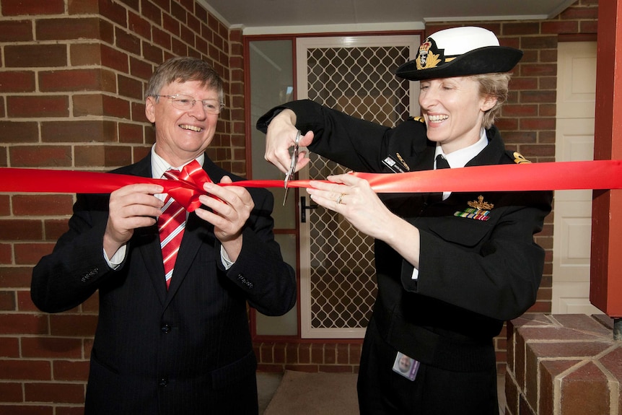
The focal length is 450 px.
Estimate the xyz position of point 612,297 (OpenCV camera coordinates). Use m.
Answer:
(0.85, 0.25, 1.28)

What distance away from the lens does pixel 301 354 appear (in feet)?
14.2

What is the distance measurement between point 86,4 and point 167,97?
3.13 feet

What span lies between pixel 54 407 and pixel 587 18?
15.8 ft

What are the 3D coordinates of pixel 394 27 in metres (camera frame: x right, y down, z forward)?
(0.76, -1.65, 4.14)

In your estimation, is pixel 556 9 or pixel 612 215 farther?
pixel 556 9

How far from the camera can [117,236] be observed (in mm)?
1289

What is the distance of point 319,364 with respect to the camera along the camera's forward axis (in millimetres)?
4309

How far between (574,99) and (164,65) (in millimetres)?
3859

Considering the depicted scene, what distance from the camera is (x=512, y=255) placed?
1.18 metres

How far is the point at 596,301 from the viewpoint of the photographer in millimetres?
1347

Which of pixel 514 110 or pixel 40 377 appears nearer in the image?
pixel 40 377

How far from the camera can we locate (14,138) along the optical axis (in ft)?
7.29

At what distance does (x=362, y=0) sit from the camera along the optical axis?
3.53 meters

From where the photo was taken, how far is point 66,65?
2158 millimetres

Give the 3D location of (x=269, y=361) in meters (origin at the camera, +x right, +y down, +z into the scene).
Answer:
(-0.40, 1.47, 4.34)

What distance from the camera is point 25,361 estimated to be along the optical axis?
2.35 m

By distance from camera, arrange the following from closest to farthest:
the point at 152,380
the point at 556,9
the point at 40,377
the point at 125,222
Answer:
the point at 125,222, the point at 152,380, the point at 40,377, the point at 556,9

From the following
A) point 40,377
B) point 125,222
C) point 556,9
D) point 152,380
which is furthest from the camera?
point 556,9

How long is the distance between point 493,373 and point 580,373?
417 mm

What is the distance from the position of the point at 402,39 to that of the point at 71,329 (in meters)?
3.50

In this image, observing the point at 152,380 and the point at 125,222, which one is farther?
the point at 152,380

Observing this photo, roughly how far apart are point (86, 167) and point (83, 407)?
123 centimetres
